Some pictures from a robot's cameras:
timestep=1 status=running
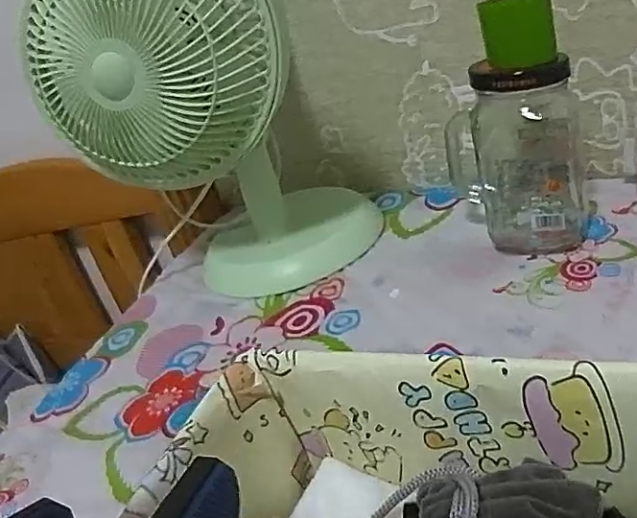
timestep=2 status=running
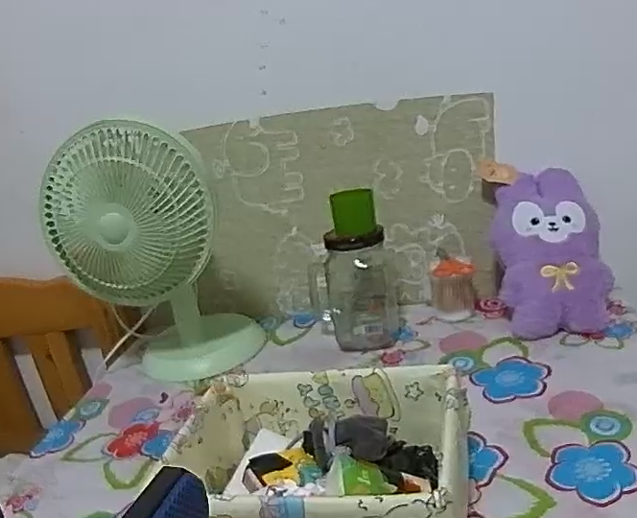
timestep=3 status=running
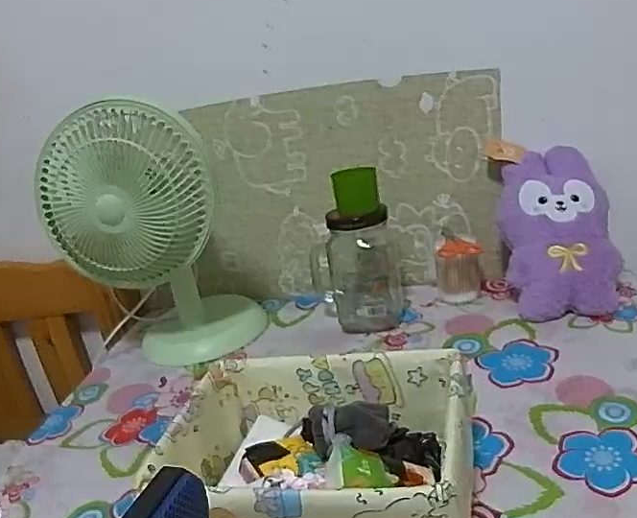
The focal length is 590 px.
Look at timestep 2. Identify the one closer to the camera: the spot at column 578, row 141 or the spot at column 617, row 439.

the spot at column 617, row 439

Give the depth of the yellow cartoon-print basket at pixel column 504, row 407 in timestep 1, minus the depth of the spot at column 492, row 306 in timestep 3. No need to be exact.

-51 cm

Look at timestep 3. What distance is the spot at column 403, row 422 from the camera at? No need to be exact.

43 cm

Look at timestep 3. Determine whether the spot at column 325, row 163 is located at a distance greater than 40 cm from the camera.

yes

